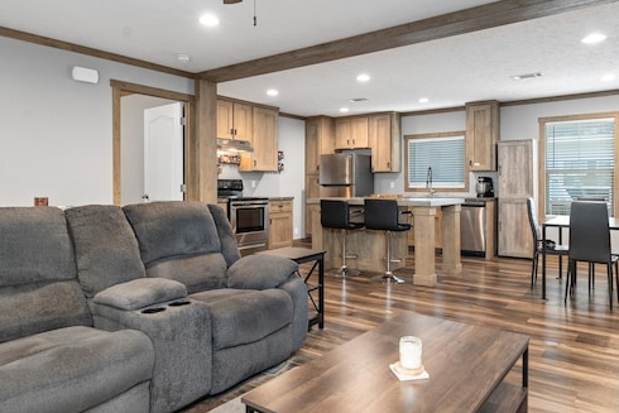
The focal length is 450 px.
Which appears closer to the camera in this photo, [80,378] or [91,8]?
[80,378]

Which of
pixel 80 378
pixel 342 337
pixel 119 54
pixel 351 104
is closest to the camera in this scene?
pixel 80 378

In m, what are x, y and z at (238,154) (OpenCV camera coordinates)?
(-1.17, -0.85, 7.54)

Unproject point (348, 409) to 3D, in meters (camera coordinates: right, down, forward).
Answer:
(0.12, 0.65, 1.40)

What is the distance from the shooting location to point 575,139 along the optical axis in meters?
6.78

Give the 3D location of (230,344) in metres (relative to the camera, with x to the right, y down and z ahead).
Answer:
(-0.44, 0.78, 2.53)

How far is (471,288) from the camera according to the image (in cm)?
504

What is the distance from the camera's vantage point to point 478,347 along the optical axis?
6.28ft

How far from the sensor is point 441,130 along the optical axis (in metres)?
8.08

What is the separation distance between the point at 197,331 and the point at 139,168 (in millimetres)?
5007

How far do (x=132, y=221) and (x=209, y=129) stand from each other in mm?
3079

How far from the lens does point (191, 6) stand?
3629 mm

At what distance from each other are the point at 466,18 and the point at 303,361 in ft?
9.53

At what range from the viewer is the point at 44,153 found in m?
4.53

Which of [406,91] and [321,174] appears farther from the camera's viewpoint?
[321,174]

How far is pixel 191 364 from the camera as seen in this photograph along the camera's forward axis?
2341mm

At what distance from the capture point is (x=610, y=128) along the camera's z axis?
646cm

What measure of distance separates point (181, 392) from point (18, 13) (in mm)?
3455

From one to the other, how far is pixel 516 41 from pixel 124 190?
564cm

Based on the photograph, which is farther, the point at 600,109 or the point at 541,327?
the point at 600,109

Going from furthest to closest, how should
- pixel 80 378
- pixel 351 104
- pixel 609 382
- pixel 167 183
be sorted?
pixel 351 104 > pixel 167 183 > pixel 609 382 > pixel 80 378

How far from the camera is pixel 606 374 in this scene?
2672mm

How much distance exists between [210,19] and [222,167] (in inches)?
149
